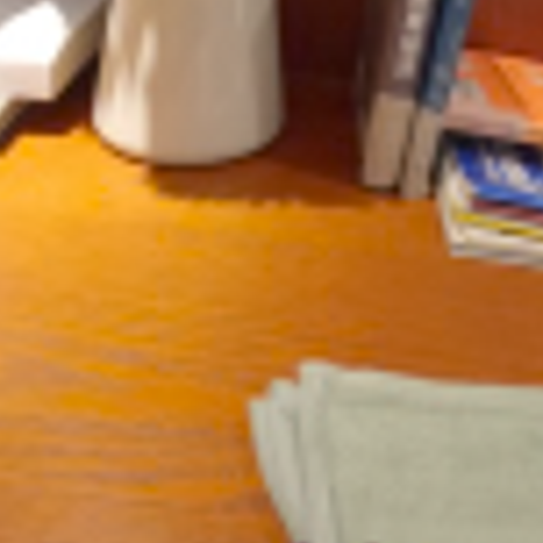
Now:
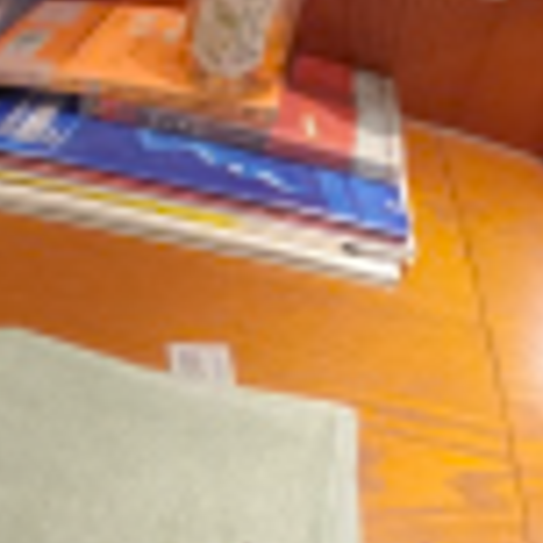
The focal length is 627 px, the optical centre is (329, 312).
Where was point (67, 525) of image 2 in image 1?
out of view
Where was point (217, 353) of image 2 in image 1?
out of view
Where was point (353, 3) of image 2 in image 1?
out of view
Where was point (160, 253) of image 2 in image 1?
out of view
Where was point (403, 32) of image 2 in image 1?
out of view
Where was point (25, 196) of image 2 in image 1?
out of view
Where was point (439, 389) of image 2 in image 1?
out of view
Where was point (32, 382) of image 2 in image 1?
out of view
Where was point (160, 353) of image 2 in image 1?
out of view
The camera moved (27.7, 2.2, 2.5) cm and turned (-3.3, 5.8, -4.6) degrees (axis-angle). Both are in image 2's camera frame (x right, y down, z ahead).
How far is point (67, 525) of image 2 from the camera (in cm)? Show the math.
Same point in image 1: out of view, so can't triangulate
Depth by eye ≈ 22.1 cm
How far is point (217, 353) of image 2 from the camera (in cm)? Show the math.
Same point in image 1: out of view, so can't triangulate
Depth by eye ≈ 30.5 cm
